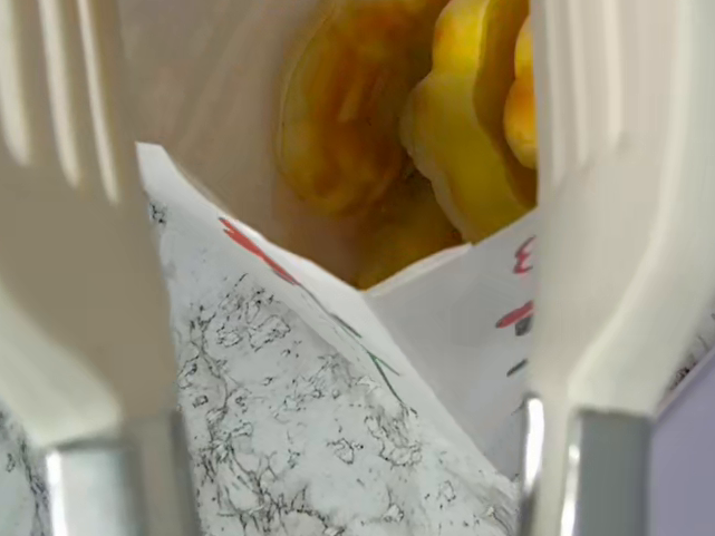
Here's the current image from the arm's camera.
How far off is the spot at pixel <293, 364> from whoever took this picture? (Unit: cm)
Its depth is about 42 centimetres.
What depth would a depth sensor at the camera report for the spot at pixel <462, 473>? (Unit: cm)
About 38 centimetres.
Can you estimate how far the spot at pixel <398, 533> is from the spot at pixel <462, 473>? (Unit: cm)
4 centimetres or so.
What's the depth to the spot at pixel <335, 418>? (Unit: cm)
Somewhere near 41 centimetres.
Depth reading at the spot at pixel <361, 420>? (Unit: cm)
40 centimetres from the camera.
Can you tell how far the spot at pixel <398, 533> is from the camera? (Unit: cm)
About 38 centimetres.
